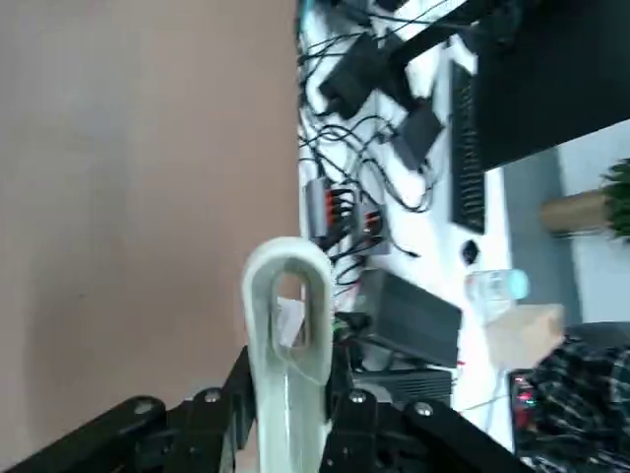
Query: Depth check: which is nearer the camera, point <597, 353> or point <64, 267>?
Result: Point <64, 267>
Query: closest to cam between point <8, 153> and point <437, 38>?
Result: Point <8, 153>
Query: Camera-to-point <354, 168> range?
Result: 71.8cm
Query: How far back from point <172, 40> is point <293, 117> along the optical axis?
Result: 11.3cm
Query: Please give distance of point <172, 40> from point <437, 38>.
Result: 49.8cm
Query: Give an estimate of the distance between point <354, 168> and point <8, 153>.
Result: 51.1cm
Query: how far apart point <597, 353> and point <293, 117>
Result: 142.7cm
